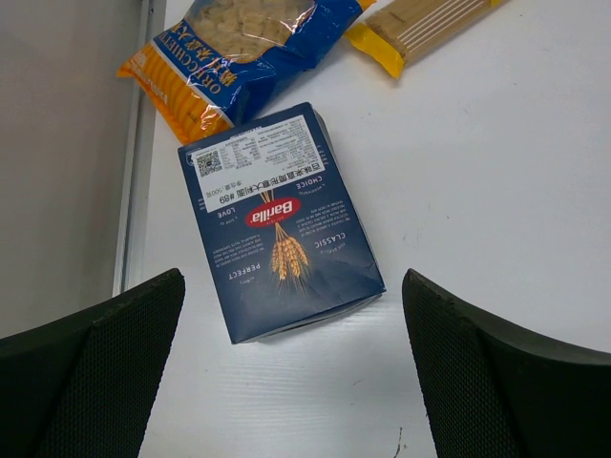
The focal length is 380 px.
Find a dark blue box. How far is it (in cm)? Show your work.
Position in the image: (282, 224)
Endpoints: (245, 126), (310, 322)
Apparent size = √((310 − 245)² + (322 − 126)²) = 206 px
Physical size ≈ 19.4 cm
Depth = focal length × physical size / apparent size = 380 × 19.4 / 206 = 35.8 cm
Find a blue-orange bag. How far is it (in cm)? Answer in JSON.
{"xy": [239, 56], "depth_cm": 40.6}
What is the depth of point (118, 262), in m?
0.441
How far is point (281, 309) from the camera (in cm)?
31.2
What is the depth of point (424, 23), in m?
0.418
